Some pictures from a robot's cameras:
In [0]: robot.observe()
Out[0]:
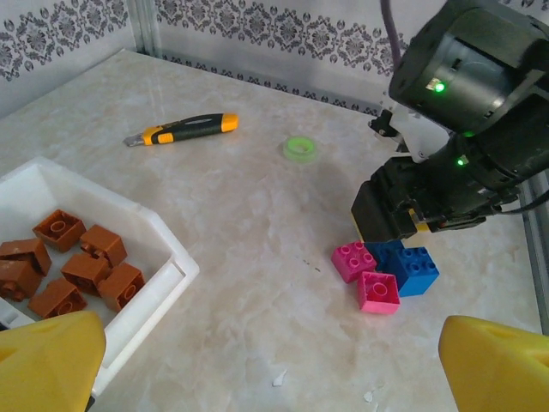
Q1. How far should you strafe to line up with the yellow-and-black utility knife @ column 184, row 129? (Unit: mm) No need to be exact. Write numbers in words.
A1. Left one hundred eighteen millimetres

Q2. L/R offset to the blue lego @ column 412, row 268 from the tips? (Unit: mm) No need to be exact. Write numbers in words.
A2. Right one hundred twenty-seven millimetres

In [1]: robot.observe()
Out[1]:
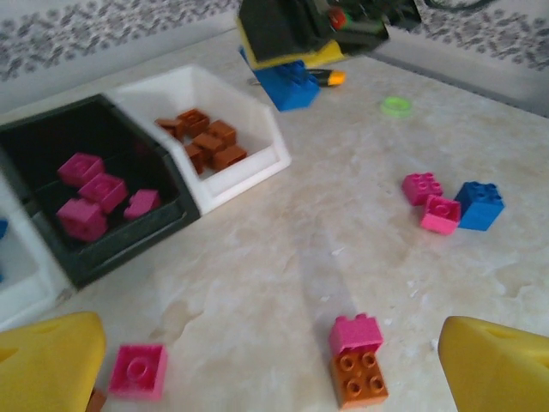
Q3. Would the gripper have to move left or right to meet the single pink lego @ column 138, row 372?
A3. Left

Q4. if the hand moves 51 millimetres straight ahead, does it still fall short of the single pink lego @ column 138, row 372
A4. Yes

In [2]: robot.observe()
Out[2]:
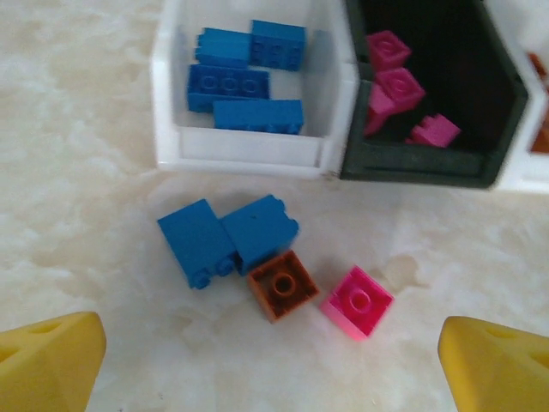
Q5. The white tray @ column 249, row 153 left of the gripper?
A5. Yes

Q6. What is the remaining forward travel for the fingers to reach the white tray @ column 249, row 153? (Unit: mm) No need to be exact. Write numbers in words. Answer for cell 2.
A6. One hundred forty-three millimetres

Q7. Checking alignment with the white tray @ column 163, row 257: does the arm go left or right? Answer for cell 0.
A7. Left

